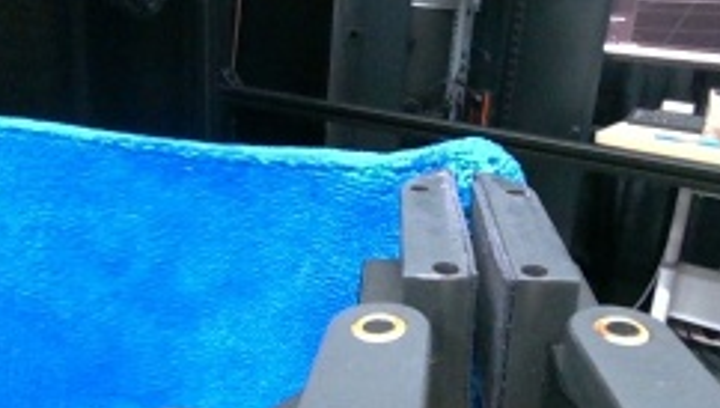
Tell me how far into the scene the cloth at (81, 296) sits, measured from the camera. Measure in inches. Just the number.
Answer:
8.3
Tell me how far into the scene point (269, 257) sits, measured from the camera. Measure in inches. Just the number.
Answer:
7.2
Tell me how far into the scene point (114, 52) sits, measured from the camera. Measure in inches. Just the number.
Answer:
56.2
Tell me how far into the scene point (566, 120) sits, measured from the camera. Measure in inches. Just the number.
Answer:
62.3
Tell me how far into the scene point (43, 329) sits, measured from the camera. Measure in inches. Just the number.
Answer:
8.5
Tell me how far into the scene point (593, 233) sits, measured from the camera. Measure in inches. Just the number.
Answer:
77.9
